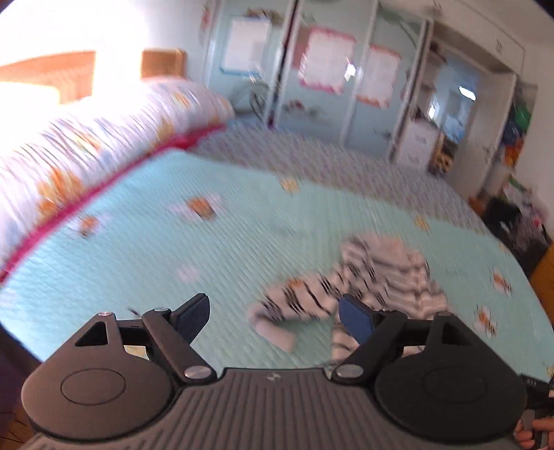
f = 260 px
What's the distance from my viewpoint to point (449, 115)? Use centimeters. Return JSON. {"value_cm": 249.6}
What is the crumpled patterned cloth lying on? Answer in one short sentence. It is lying on a bed with a pale blue-green patterned cover.
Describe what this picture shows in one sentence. A dark two-fingered gripper is held over a bed with a pale blue-green patterned cover, where a crumpled patterned cloth lies, with tall panelled doors in the background.
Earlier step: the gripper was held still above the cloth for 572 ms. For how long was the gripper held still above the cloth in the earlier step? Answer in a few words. 572 ms
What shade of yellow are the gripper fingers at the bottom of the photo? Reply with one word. Black
